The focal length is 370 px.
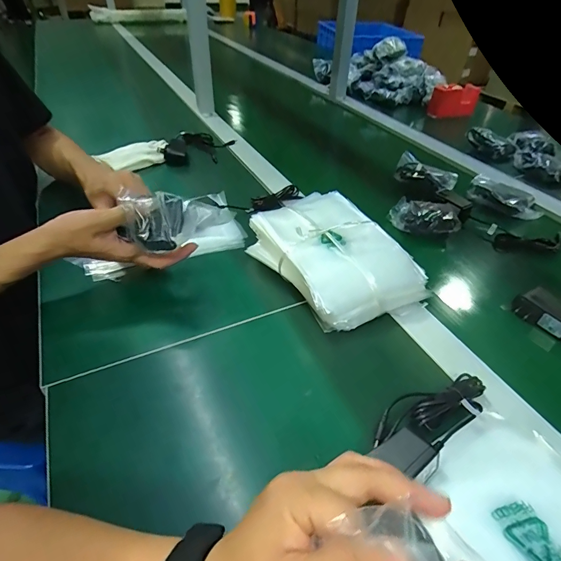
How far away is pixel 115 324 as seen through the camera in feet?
1.510

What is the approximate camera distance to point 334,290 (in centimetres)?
44.9

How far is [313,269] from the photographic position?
0.462 metres

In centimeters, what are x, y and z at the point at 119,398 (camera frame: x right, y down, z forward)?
(-16.8, 12.4, 38.9)

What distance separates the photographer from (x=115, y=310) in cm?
47.8

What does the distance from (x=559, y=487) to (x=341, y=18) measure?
122.7 centimetres

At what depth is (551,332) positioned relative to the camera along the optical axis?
1.581ft

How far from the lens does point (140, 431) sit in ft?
1.198

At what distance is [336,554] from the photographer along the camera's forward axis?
0.544 feet

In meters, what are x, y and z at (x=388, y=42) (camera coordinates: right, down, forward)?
(0.360, -0.796, 1.245)

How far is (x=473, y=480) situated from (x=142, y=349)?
35.4cm

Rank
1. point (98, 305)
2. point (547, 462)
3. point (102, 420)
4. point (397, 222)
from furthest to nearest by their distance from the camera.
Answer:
point (397, 222), point (98, 305), point (102, 420), point (547, 462)

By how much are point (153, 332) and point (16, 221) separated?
0.208 m

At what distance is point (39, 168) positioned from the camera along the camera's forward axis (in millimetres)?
670

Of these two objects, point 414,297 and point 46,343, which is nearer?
point 46,343

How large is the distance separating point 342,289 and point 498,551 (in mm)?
273

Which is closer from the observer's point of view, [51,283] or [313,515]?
[313,515]

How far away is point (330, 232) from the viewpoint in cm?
51.1

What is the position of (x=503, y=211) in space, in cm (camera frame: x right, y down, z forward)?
(42.0, -12.9, 70.1)

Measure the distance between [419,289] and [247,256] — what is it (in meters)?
0.247

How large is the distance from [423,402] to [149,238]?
13.53 inches

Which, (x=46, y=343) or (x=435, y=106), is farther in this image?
(x=435, y=106)

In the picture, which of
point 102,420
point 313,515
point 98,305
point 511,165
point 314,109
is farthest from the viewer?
point 314,109
